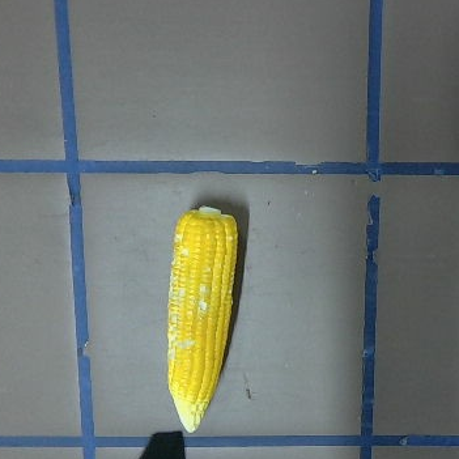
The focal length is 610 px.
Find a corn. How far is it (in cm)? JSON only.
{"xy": [205, 233], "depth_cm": 44.6}
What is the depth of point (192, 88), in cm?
47.0
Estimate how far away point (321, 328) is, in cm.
51.0
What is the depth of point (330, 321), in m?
0.509
